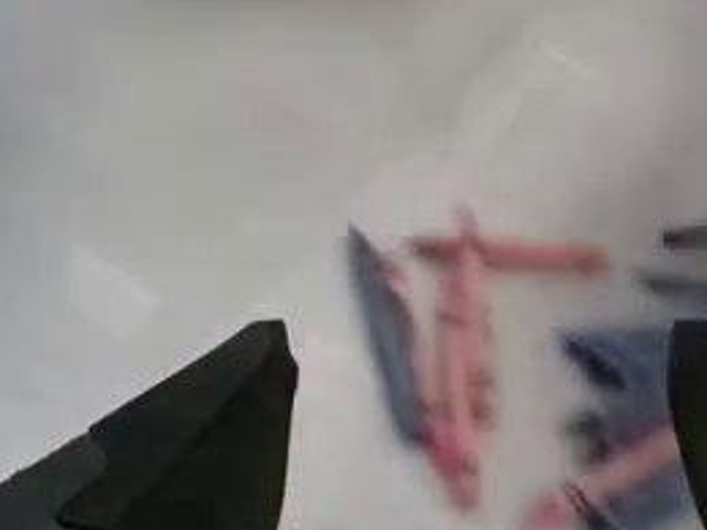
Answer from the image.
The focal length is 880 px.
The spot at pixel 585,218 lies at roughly 44.5 cm from the camera.
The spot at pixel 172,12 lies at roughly 45.0 cm from the camera.
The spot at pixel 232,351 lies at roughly 9.7 cm from the camera.
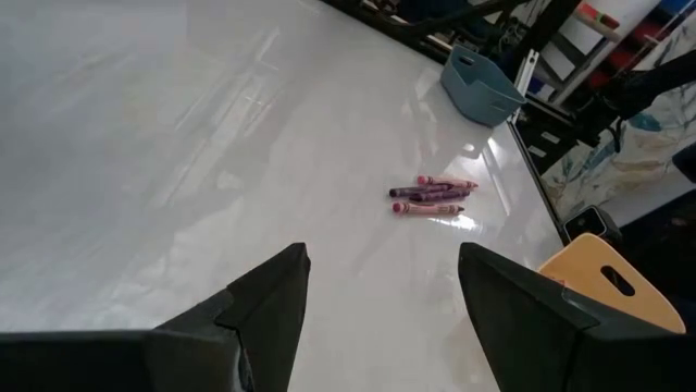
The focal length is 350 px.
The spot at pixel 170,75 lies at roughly 33.0 cm from the camera.
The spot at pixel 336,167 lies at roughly 35.2 cm from the camera.
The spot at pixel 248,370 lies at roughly 6.2 cm from the camera.
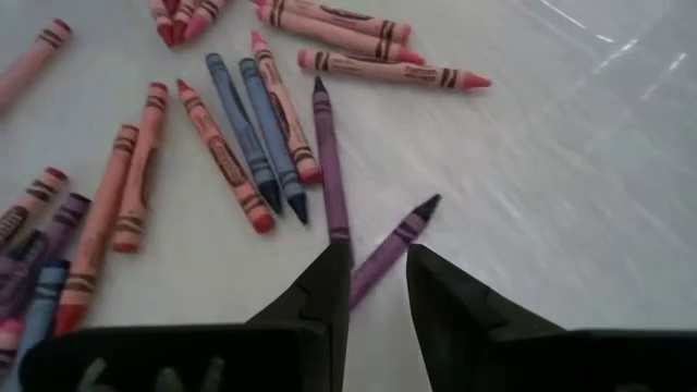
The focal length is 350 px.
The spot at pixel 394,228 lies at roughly 15.0 cm from the camera.
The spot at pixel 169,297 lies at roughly 13.9 cm from the camera.
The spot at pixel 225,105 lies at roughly 17.1 cm from the camera.
